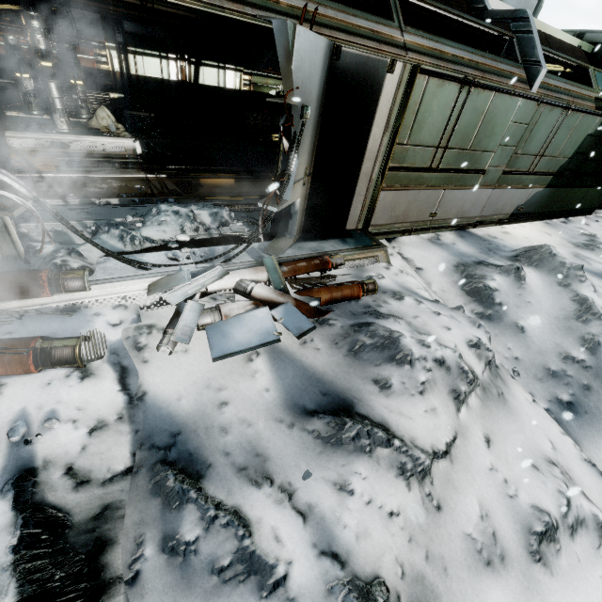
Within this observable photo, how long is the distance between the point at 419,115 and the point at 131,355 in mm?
5574

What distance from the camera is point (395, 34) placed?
458 centimetres

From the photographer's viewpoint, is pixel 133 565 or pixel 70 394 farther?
pixel 70 394

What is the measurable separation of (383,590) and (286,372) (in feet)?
6.51

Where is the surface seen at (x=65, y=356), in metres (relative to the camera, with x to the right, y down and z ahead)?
(-2.17, 0.51, 2.78)

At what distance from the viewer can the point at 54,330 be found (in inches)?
126

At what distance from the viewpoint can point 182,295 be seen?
358 cm

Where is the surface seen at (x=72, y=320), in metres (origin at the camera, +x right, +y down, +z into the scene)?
(-2.54, 0.21, 3.35)

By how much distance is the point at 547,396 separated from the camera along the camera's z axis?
4.48 meters

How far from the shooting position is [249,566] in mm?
2023

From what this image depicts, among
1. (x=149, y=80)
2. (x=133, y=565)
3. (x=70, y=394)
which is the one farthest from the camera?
(x=149, y=80)

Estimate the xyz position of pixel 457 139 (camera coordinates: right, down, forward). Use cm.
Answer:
(298, -307, 572)

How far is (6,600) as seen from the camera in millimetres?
1509

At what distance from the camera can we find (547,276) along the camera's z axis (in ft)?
19.3

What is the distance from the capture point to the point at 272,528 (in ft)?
7.14

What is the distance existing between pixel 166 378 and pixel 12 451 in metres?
1.23

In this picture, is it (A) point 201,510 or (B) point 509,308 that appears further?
(B) point 509,308

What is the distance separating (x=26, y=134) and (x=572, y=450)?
41.8 feet

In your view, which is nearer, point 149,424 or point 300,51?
point 149,424

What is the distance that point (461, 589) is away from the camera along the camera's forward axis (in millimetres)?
2486

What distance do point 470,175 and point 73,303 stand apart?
7.55 meters

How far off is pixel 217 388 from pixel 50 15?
11.1 meters

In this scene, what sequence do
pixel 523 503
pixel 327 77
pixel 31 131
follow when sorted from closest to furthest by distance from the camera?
1. pixel 523 503
2. pixel 327 77
3. pixel 31 131
